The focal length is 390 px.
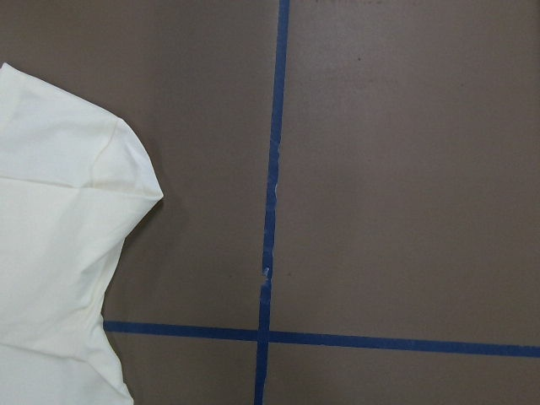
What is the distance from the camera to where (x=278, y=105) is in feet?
1.23

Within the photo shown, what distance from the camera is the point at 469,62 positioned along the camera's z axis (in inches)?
14.70

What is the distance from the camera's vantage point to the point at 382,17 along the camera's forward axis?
1.249 ft

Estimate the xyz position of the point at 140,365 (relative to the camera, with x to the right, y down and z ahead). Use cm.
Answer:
(-12.0, 15.1, 35.8)

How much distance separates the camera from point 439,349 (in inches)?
13.79

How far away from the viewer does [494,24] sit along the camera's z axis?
376 millimetres

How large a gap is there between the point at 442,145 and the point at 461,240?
90mm

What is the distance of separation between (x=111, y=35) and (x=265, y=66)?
15.8 cm

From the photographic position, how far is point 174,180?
1.226 ft

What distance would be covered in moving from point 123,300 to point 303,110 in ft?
0.81

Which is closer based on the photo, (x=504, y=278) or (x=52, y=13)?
(x=504, y=278)

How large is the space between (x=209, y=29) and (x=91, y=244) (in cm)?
23.7

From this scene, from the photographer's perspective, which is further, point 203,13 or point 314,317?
point 203,13

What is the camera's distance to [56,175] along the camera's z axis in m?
0.38

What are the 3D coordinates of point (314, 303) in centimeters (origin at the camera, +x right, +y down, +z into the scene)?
(4.0, 9.4, 35.8)

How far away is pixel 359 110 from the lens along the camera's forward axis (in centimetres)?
37.3

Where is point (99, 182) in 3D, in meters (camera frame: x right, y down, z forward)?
(-0.166, -0.018, 0.376)

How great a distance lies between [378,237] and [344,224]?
0.03 metres

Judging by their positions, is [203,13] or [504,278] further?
[203,13]

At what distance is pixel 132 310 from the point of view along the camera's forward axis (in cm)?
36.4

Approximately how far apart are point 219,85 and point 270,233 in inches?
5.98
